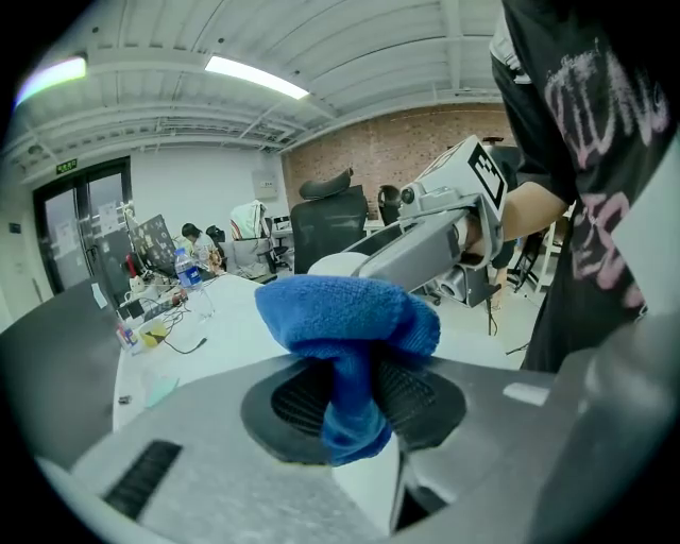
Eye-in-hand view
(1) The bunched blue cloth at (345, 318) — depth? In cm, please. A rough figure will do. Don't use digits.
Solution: Seven centimetres
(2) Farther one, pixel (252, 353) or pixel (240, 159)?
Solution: Pixel (240, 159)
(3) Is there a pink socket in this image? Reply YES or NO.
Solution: NO
